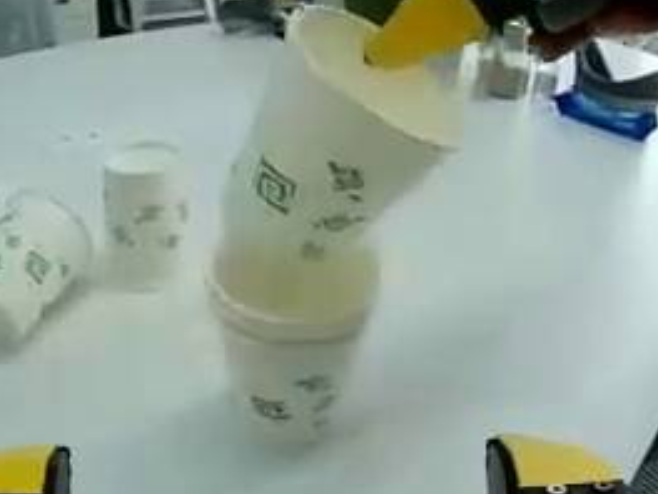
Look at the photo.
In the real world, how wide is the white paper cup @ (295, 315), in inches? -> About 2.2 inches
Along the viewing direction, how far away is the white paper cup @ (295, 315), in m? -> About 0.198 metres
